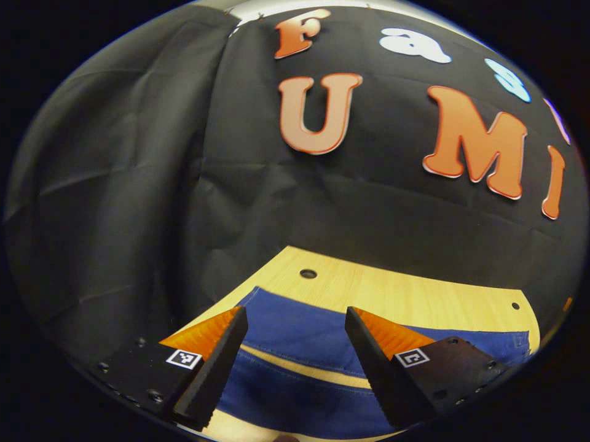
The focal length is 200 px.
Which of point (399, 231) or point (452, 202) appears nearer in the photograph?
point (452, 202)

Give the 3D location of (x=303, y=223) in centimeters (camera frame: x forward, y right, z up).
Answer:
(73.0, 3.3, -0.9)

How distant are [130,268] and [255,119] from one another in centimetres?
73.3

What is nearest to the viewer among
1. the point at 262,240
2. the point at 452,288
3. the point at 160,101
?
the point at 160,101

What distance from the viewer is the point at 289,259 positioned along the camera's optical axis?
2.273ft

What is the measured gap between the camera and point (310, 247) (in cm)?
76.6

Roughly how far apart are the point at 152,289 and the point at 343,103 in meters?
0.988

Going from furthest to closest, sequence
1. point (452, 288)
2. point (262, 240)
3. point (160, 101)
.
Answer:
1. point (262, 240)
2. point (452, 288)
3. point (160, 101)

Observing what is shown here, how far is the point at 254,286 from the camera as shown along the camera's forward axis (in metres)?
0.521

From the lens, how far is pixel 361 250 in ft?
2.230

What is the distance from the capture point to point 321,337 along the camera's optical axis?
0.356 metres

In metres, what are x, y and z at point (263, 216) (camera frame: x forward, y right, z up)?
(0.780, -0.124, 0.021)

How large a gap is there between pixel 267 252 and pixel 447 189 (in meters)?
0.743

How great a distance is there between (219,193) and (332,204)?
18.39 inches

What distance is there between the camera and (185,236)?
2.411ft

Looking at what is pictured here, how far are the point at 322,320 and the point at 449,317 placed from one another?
0.401 m

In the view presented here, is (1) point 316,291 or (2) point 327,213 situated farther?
(2) point 327,213

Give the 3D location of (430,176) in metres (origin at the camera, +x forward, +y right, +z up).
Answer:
(0.462, 0.393, 0.150)

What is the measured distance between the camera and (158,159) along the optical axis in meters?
0.497

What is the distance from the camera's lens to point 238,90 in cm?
55.6

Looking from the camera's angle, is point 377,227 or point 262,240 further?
point 262,240

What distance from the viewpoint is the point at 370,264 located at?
68.9 cm

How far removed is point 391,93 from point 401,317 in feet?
2.331
